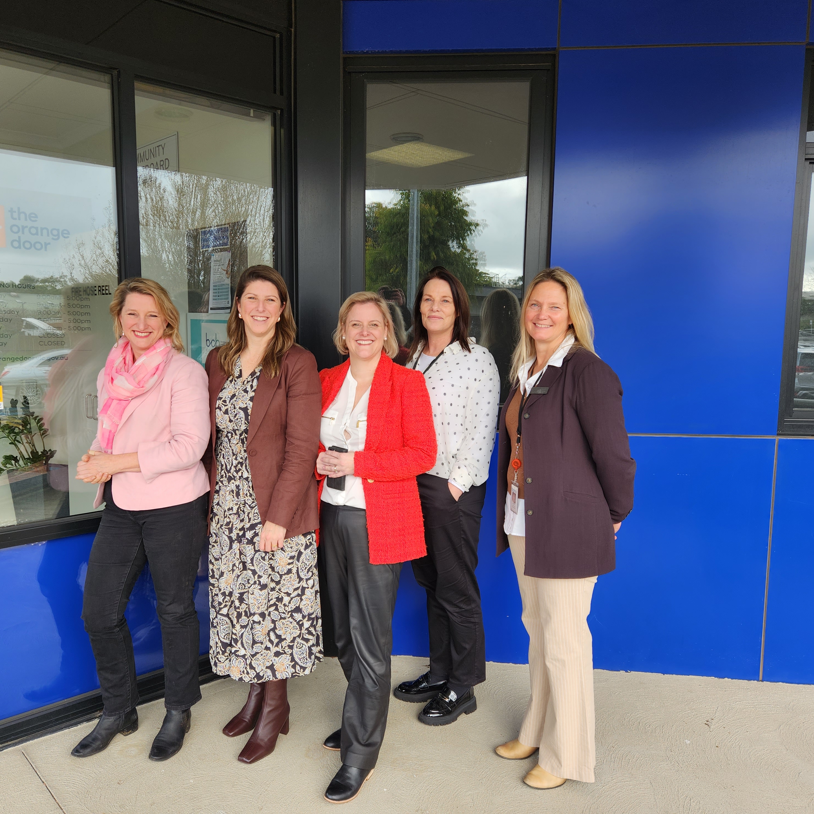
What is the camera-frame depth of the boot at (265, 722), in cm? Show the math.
Edge pixels: (285, 679), (256, 761)
Real size parallel to the image plane ≈ 31.1 cm
Size in pixels = √((285 − 256)² + (761 − 679)²) = 87 px
Focal length ≈ 730 px
Depth = focal length × real size ÷ size in pixels = 730 × 31.1 ÷ 87 = 261.0 cm
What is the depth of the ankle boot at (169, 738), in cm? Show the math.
Edge pixels: (183, 709), (160, 761)
Real size parallel to the image plane ≈ 20.2 cm
Size in pixels = √((183 − 160)² + (761 − 709)²) = 57 px
Depth = focal length × real size ÷ size in pixels = 730 × 20.2 ÷ 57 = 258.7 cm
